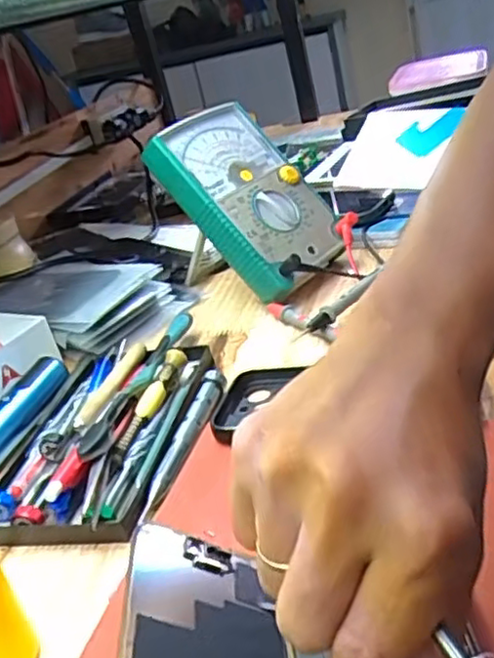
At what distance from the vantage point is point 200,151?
1.860ft

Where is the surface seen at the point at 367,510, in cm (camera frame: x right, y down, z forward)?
(3.3, 5.0, 19.0)

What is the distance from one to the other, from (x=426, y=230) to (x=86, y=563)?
0.788 ft

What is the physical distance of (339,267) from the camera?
613 millimetres

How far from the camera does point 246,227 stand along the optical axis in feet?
1.774

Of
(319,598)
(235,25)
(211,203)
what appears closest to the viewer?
(319,598)

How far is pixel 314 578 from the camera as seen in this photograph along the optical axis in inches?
7.85

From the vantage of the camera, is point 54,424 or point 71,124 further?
point 71,124

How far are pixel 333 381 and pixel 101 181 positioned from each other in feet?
2.829

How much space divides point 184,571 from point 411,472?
0.376 feet

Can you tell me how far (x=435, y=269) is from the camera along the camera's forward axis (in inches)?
10.40

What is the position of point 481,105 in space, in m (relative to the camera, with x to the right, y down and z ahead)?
(0.116, -0.110, 0.326)

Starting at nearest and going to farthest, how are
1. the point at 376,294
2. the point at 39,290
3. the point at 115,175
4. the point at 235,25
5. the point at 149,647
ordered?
the point at 149,647 < the point at 376,294 < the point at 39,290 < the point at 115,175 < the point at 235,25

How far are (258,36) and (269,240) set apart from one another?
1.938m

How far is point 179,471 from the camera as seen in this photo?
394mm

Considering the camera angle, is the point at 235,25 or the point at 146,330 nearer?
the point at 146,330

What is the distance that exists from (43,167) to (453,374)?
2.467ft

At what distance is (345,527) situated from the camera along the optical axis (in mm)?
193

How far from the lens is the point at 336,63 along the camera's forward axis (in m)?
2.271

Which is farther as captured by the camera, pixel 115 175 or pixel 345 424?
pixel 115 175

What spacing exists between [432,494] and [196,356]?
33.3cm

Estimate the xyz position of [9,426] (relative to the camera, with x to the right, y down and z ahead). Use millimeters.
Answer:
(-157, 64, 461)

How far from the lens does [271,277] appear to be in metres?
0.537
